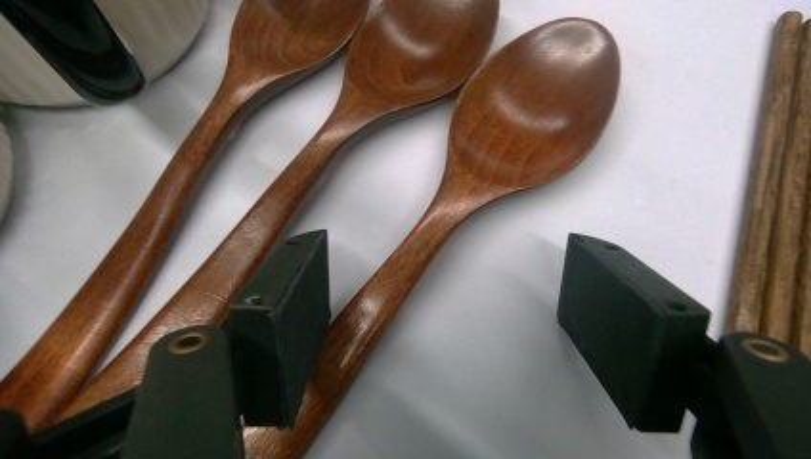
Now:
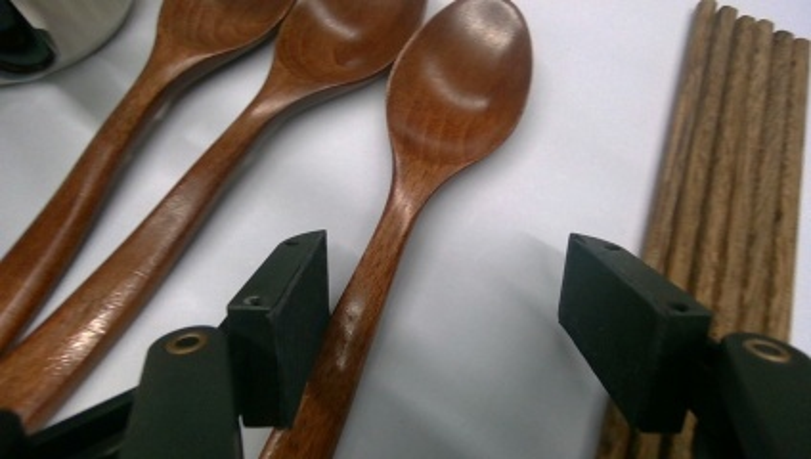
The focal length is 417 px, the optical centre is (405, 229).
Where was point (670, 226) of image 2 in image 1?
[764, 258]
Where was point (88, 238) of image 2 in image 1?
[166, 259]
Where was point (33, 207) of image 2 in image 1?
[113, 227]
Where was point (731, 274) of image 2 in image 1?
out of view
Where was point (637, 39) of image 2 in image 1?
[715, 55]
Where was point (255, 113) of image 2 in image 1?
[329, 135]
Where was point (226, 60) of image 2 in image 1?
[296, 79]
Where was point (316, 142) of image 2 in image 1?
[387, 163]
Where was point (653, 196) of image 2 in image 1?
[740, 223]
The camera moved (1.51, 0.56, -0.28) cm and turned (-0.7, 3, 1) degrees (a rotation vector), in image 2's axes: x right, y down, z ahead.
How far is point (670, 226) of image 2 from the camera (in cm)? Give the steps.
Same point in image 1: (764, 258)
Lens distortion: small
With the camera's turn undone = (764, 258) rotated by (0.7, -3, -1) degrees = (728, 246)
Parallax in x = 728 − 670 = 58 px
Pixels from centre = 728 − 405 = 323 px
Depth = (focal length × move right − pixels from centre × move ahead) / parallax = (417 × 1.51 − 323 × (-0.28)) / 58 = (629.67 − (-90.44)) / 58 = 720.11 / 58 = 12.4 cm
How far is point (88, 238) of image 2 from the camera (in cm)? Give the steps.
Same point in image 1: (166, 259)
Lens distortion: small
With the camera's turn undone = (166, 259) rotated by (0.7, -3, -1) degrees = (137, 259)
Parallax in x = 137 − 88 = 49 px
Pixels from centre = 137 − 405 = -268 px
Depth = (focal length × move right − pixels from centre × move ahead) / parallax = (417 × 1.51 − (-268) × (-0.28)) / 49 = (629.67 − 75.04) / 49 = 554.63 / 49 = 11.3 cm
